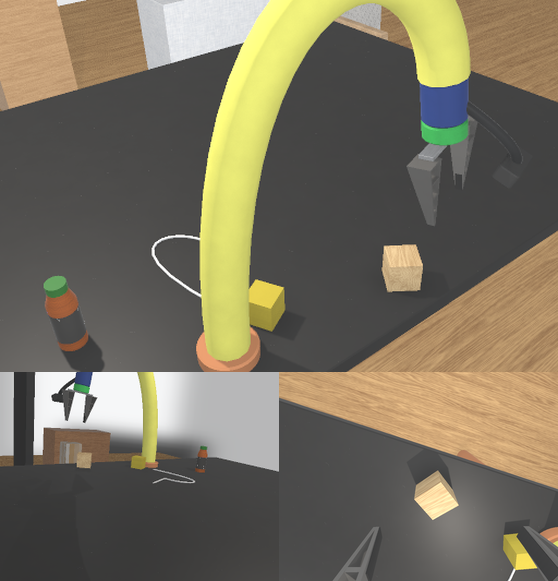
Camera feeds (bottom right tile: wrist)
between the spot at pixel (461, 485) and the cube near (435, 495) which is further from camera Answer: The farther one is the spot at pixel (461, 485).
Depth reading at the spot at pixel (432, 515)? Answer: That's 22.6 cm.
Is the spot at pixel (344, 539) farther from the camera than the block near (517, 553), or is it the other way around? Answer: The spot at pixel (344, 539).
